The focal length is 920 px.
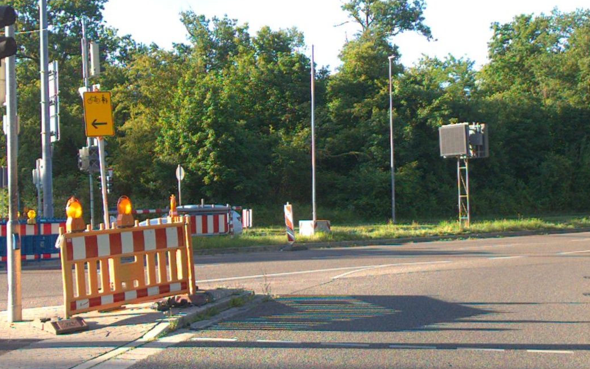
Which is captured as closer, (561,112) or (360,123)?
(360,123)

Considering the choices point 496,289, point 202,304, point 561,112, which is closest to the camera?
point 202,304

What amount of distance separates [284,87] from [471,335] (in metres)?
56.6

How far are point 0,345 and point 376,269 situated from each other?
10464 millimetres

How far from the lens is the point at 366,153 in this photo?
61.8 meters

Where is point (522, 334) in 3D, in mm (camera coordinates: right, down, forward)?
(2547, 1605, 10398)

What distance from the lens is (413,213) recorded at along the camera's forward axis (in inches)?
2433

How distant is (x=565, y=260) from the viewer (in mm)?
21463

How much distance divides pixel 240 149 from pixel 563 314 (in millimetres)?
44422

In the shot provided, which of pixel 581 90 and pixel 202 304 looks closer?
pixel 202 304

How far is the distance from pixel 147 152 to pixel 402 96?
749 inches

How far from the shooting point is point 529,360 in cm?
882

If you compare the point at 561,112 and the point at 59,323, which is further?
the point at 561,112

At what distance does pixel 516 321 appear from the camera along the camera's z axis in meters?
11.3

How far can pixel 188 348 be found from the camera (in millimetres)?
9212

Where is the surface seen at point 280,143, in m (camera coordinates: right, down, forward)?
(-1.03, -2.78, 66.02)

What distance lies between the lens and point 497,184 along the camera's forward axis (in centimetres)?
6894

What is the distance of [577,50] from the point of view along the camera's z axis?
253ft

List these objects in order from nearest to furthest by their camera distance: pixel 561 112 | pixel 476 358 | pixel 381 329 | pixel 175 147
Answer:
pixel 476 358 → pixel 381 329 → pixel 175 147 → pixel 561 112

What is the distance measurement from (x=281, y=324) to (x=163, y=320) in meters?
1.44

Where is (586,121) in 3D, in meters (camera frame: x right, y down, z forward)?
(23.85, -4.90, 76.16)

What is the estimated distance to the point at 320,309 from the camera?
12477mm

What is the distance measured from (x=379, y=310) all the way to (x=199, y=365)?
4.42 m
